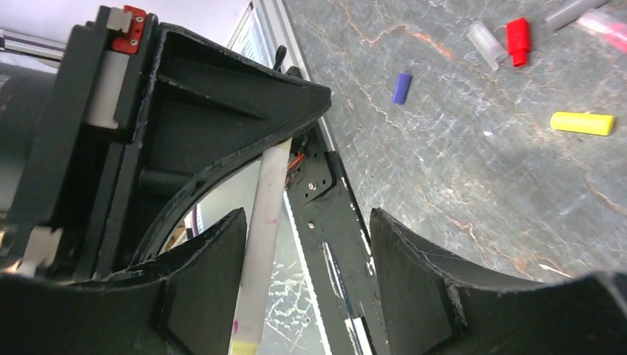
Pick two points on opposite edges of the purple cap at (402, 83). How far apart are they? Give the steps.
Actual size ≈ 3.1 cm
Opposite edges: (397, 103), (406, 73)
Size in pixels = √((406 - 397)² + (103 - 73)²) = 31 px
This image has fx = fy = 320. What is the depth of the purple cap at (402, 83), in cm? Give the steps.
Distance from the camera = focal length × actual size / size in pixels = 320 × 3.1 / 31 = 32.0 cm
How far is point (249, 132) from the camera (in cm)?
14.3
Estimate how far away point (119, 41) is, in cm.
11.2
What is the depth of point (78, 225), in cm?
10.3
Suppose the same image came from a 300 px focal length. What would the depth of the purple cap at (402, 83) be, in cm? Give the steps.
Distance from the camera = focal length × actual size / size in pixels = 300 × 3.1 / 31 = 30.0 cm
